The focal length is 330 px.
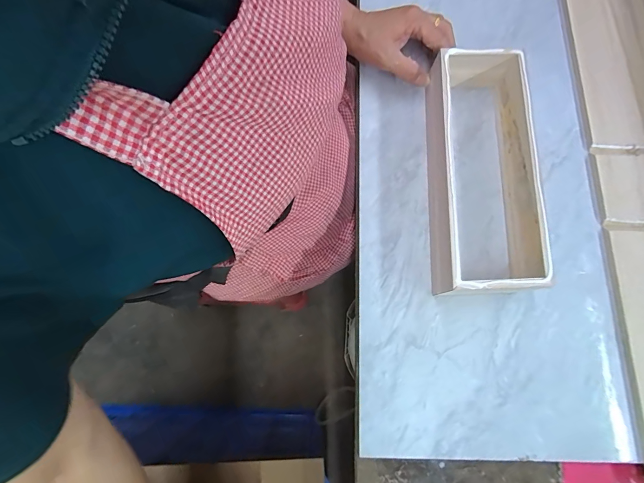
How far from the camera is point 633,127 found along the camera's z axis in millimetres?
435

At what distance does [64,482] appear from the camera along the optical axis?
0.240 meters

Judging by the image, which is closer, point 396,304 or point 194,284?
point 396,304

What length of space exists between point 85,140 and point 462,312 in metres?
0.366

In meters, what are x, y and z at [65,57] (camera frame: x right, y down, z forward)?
(-0.080, -0.058, 0.102)

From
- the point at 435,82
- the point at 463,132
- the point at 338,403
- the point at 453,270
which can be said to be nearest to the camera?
the point at 453,270

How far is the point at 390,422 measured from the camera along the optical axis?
0.337 m

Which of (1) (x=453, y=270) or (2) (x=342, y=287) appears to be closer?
(1) (x=453, y=270)

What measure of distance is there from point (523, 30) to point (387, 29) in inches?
9.10

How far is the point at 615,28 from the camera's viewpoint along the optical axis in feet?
1.521

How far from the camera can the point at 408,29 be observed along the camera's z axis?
386 millimetres

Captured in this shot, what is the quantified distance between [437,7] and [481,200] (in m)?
0.311

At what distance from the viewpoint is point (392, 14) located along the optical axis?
388mm

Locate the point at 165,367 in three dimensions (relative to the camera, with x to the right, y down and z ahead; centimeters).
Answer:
(-46.8, 37.5, 97.8)

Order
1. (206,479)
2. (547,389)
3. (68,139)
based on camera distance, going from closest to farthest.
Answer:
(68,139) → (547,389) → (206,479)

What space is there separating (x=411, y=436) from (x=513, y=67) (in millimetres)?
436

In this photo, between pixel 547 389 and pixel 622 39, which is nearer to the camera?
pixel 547 389

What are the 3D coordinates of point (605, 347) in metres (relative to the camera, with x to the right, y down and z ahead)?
(0.314, 0.117, 0.362)

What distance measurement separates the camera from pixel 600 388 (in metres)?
0.353

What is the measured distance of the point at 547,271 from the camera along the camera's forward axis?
319 mm

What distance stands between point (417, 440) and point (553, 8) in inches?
24.35

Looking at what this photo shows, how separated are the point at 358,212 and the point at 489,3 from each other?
0.384 m

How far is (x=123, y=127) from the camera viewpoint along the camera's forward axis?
140 mm
